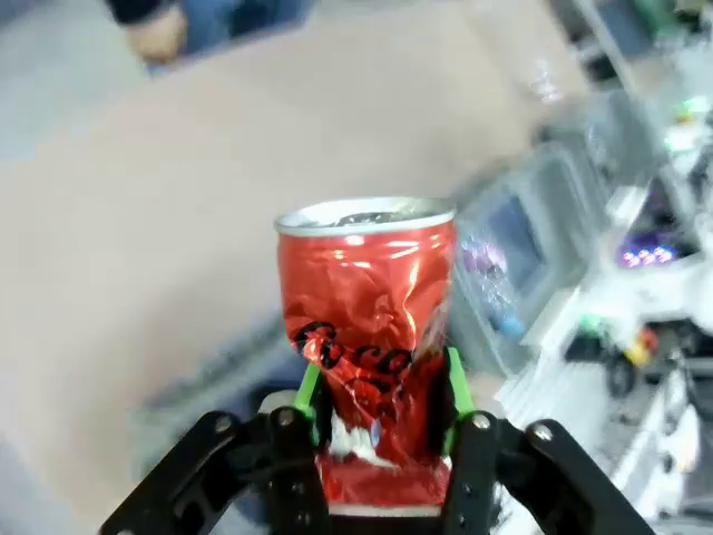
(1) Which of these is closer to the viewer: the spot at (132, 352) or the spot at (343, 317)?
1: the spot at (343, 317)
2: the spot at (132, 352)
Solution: 1: the spot at (343, 317)
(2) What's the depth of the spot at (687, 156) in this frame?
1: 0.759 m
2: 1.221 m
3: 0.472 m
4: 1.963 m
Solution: 2: 1.221 m
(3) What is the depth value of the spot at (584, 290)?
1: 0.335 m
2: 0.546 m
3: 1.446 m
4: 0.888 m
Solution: 2: 0.546 m
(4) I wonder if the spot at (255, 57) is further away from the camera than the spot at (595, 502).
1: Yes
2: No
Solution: 1: Yes
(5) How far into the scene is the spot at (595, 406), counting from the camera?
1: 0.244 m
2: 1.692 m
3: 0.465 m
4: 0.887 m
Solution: 4: 0.887 m
